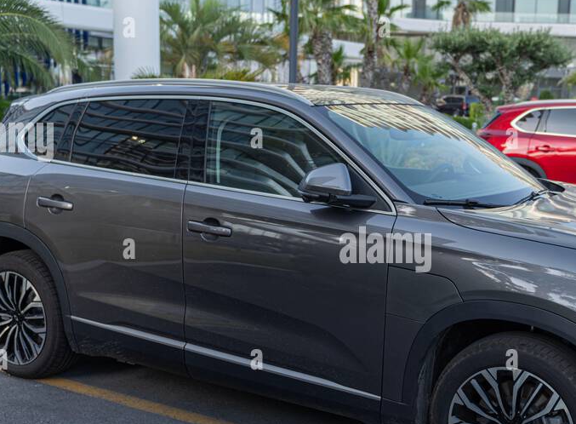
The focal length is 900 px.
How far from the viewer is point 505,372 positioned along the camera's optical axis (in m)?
3.77

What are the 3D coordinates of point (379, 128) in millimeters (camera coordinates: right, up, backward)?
(477, 432, -4725)

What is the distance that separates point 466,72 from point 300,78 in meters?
7.87

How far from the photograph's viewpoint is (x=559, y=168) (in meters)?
12.3

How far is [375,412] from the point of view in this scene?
13.7 ft

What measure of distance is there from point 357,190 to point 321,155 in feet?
1.03

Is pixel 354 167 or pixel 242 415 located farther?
pixel 242 415

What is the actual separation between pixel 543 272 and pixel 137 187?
232 cm

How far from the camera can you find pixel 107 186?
5.14m

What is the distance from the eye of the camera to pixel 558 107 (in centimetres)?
1266

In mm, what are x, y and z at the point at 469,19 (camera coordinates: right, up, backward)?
(10759, 11410, -53663)

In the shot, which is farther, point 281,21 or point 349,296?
point 281,21

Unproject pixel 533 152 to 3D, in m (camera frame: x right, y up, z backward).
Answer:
(3.45, 0.84, -12.49)

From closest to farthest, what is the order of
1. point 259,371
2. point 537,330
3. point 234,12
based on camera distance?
point 537,330, point 259,371, point 234,12

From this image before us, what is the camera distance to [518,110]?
13.1 metres

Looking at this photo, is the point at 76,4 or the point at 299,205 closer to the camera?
the point at 299,205

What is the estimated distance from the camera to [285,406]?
5251mm

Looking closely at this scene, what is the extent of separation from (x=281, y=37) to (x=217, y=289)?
29013 mm

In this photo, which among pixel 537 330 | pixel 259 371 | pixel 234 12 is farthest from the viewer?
pixel 234 12

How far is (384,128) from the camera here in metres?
4.77

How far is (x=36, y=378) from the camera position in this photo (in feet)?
18.6

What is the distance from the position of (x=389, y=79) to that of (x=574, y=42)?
30.8m

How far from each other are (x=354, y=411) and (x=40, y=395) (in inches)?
83.5
